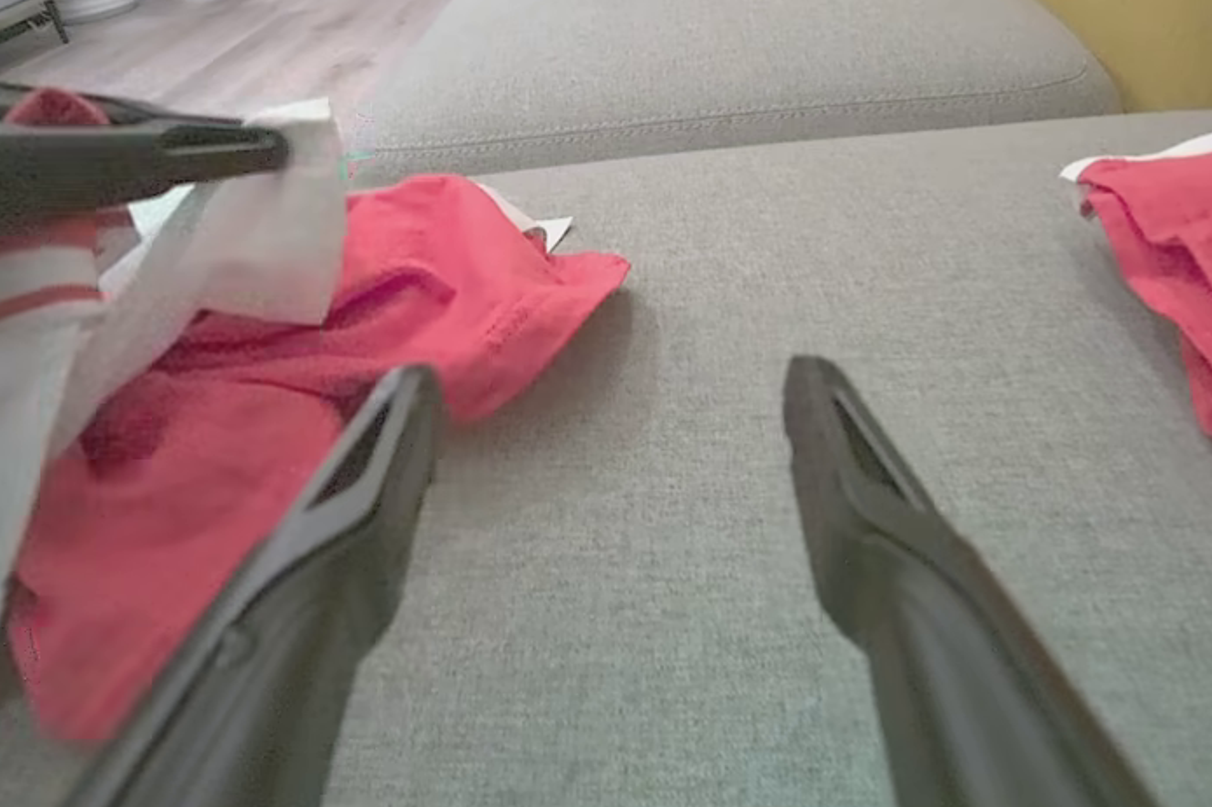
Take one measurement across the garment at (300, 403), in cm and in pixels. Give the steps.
Physical size ≈ 15.9 cm
Opposite edges: (12, 645), (513, 226)
Size in the image = √((513 - 12)² + (645 - 226)²) = 653 px
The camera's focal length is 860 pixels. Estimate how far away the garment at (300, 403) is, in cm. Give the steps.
Depth = focal length · physical size / size in the image = 860 · 15.9 / 653 = 20.9 cm
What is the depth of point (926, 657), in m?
0.069
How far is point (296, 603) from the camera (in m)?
0.074
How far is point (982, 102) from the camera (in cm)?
54.0
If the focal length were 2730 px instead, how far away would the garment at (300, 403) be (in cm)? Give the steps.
Depth = focal length · physical size / size in the image = 2730 · 15.9 / 653 = 66.5 cm
